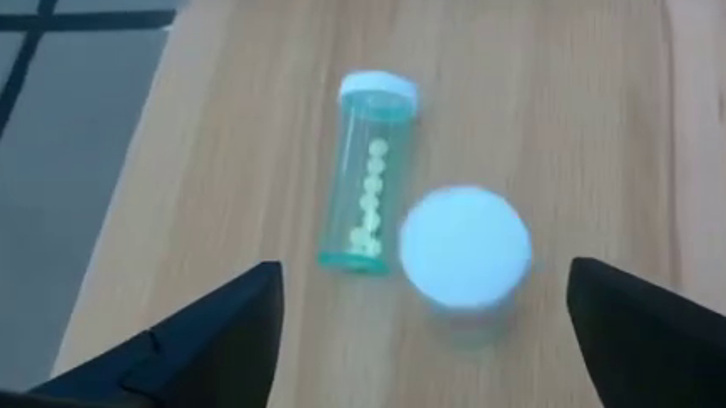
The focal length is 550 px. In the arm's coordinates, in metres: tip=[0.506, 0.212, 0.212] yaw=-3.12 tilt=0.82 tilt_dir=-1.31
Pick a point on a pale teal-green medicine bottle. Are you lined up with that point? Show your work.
Pale teal-green medicine bottle: at (378, 93)
Where the gripper would land if lowered straight down: (428, 290)
Error right in the image ≈ -0.018 m
Error up in the image ≈ 0.074 m
Image right, in the arm's axes = (cos(yaw), sin(yaw)) = (cos(-3.12), sin(-3.12)) = (-1.000, -0.022)
Image up, in the arm's axes = (-sin(yaw), cos(yaw)) = (0.022, -1.000)
Move = error right × image right + error up × image up = -0.018 × (-1.000, -0.022) + 0.074 × (0.022, -1.000) = (0.020, -0.074) m
Target = tip + move = (0.506, 0.212) + (0.020, -0.074) = (0.526, 0.138) m
Distance to move = √(0.020² + (-0.074)²) = 0.077 m
Lined up (within 0.02 m)? 0.077 ≥ 0.02, so no
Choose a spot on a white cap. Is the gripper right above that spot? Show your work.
White cap: at (464, 237)
Where the gripper would land if lowered straight down: (428, 290)
Error right in the image ≈ 0.008 m
Error up in the image ≈ 0.011 m
Image right, in the arm's axes = (cos(yaw), sin(yaw)) = (cos(-3.12), sin(-3.12)) = (-1.000, -0.022)
Image up, in the arm's axes = (-sin(yaw), cos(yaw)) = (0.022, -1.000)
Move = error right × image right + error up × image up = 0.008 × (-1.000, -0.022) + 0.011 × (0.022, -1.000) = (-0.008, -0.011) m
Target = tip + move = (0.506, 0.212) + (-0.008, -0.011) = (0.498, 0.201) m
Distance to move = √((-0.008)² + (-0.011)²) = 0.014 m
Lined up (within 0.02 m)? 0.014 < 0.02, so yes
